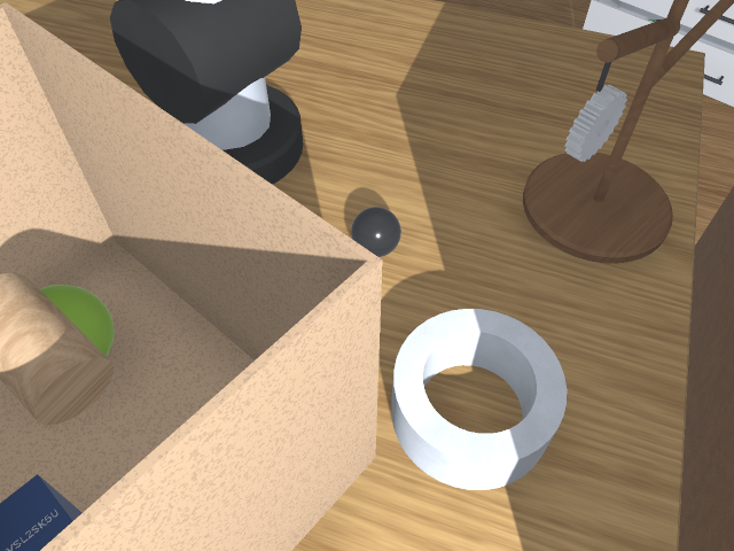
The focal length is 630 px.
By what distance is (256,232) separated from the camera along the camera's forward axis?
328mm

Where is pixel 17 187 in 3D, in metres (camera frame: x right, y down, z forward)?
(-0.249, -0.062, 0.453)

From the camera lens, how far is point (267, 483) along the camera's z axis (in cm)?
30.4

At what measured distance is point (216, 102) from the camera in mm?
509

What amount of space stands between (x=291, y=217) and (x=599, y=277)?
34.0 centimetres

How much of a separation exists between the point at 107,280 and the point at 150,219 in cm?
11.7

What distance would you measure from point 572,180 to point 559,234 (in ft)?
0.232

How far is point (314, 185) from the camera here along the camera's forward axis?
60.1 cm

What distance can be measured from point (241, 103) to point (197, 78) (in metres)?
0.074

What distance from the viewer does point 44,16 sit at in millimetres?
775

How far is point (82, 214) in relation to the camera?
509mm

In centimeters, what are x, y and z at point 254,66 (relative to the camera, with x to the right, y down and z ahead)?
(-9.2, -17.1, 51.8)

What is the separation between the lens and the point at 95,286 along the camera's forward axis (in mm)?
525

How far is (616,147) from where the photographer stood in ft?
1.710

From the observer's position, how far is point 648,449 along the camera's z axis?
44.4 cm

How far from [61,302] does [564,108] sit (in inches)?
20.51

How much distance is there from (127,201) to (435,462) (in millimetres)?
279

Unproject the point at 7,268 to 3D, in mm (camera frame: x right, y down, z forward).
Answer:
(-273, -6, 483)
